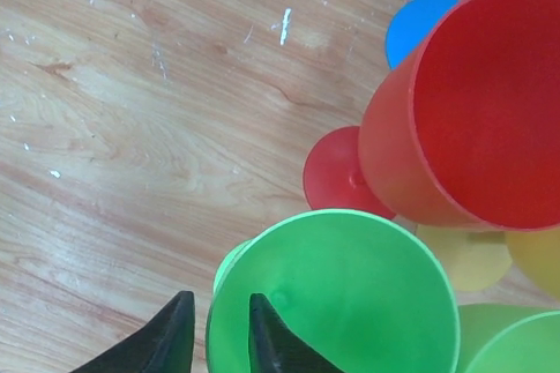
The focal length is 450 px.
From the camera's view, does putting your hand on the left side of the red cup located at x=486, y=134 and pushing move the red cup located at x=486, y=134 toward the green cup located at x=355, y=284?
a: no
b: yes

a: no

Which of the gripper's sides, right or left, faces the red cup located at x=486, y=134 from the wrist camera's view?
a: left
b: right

b: right

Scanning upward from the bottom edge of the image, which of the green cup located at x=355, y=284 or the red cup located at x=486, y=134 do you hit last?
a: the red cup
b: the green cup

a: the red cup

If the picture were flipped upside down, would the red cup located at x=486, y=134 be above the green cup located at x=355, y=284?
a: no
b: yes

a: no

